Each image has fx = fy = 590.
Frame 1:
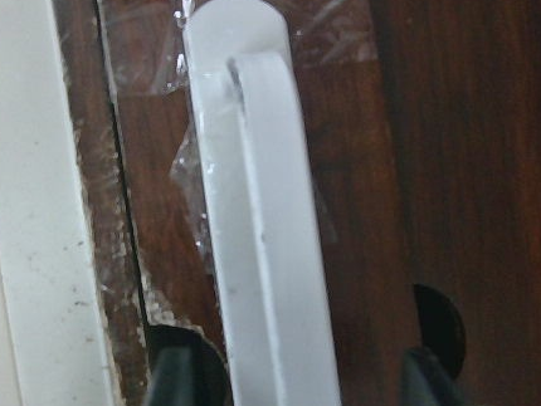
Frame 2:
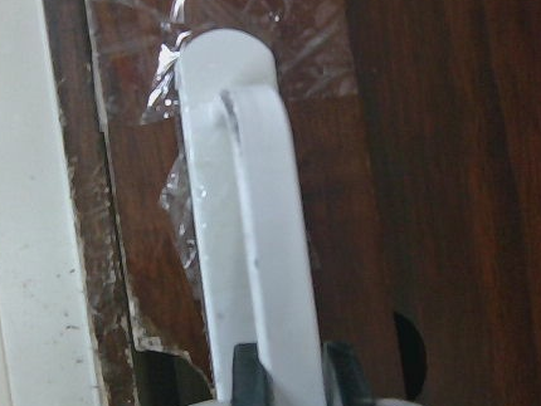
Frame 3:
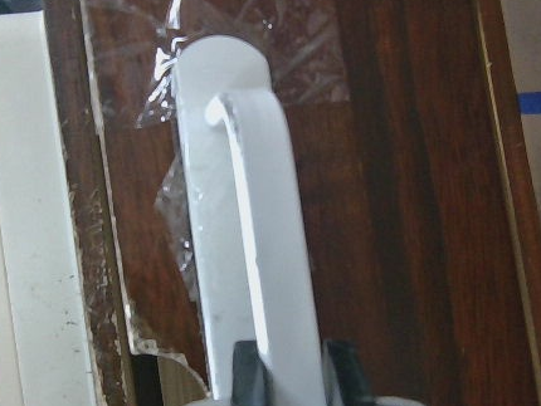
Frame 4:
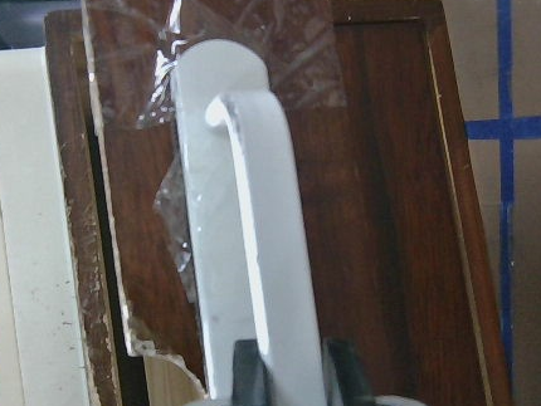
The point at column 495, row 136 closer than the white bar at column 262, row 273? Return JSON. {"value": false}
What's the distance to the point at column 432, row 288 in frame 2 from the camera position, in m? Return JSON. {"value_m": 0.199}
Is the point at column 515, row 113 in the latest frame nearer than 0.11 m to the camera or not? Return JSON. {"value": false}
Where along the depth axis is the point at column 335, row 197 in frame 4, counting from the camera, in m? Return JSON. {"value_m": 0.195}
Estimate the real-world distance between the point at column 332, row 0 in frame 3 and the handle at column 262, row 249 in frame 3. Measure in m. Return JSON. {"value_m": 0.091}
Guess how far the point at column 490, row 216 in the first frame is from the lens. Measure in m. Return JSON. {"value_m": 0.187}
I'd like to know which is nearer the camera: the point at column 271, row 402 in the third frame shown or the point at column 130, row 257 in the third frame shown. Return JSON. {"value": "point at column 271, row 402 in the third frame shown"}
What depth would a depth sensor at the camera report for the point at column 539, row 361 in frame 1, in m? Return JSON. {"value_m": 0.188}
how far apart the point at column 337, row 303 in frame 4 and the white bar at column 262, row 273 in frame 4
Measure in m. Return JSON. {"value_m": 0.086}
